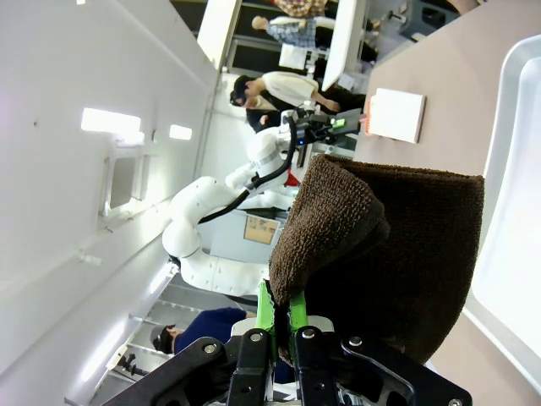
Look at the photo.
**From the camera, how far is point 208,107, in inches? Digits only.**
216.3

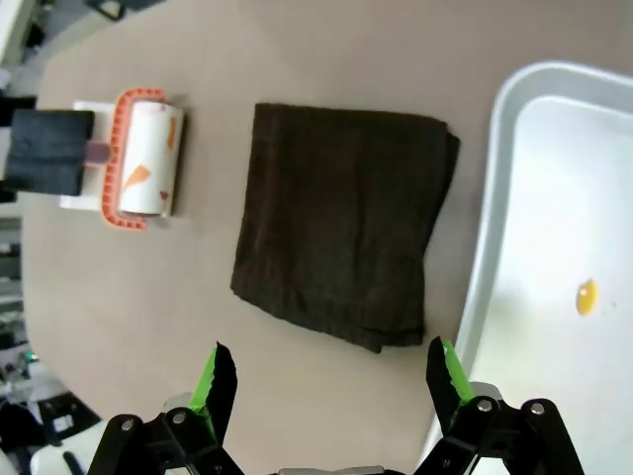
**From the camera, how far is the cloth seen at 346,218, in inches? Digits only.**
9.9

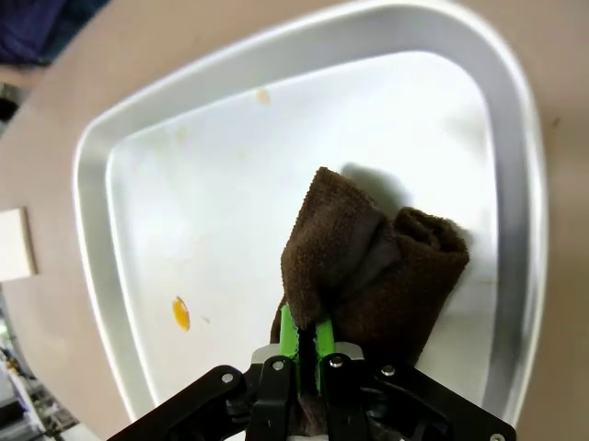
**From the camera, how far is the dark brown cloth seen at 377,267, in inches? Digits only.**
4.8

